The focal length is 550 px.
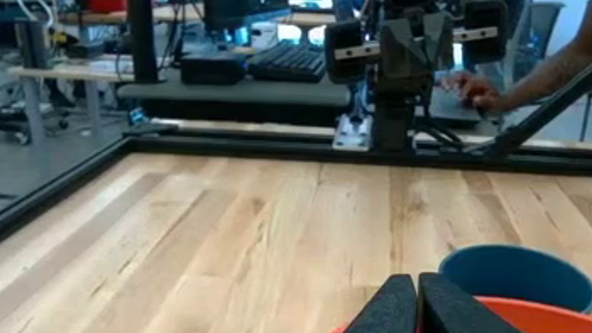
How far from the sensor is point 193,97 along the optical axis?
1.13m

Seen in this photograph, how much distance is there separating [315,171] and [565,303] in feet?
1.56

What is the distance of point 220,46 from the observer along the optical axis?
1.29 meters

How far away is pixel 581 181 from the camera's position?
690 mm

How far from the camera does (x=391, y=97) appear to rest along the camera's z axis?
73.4 cm

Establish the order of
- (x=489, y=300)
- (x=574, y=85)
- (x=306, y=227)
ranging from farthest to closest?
1. (x=574, y=85)
2. (x=306, y=227)
3. (x=489, y=300)

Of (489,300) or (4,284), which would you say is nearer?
(489,300)

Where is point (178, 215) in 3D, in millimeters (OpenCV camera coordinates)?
(-121, 53, 596)

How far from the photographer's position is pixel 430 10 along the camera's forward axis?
578mm

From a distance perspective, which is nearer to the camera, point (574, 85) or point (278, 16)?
point (574, 85)

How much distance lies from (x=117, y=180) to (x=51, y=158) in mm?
3325

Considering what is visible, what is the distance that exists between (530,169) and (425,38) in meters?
0.30

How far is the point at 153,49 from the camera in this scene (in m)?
1.22

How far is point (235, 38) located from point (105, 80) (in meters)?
1.54

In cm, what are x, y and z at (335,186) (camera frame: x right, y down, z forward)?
(5.1, 2.5, 67.7)

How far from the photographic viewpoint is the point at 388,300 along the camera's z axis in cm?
8.7

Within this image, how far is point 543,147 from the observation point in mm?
788

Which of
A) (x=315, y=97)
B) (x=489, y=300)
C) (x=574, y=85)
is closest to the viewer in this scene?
(x=489, y=300)

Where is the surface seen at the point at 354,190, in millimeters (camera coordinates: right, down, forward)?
(72, 29, 664)

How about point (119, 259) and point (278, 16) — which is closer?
point (119, 259)

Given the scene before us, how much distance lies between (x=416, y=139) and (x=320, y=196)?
0.24 m

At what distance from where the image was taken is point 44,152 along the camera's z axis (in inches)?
149.84

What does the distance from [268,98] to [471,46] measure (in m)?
0.58
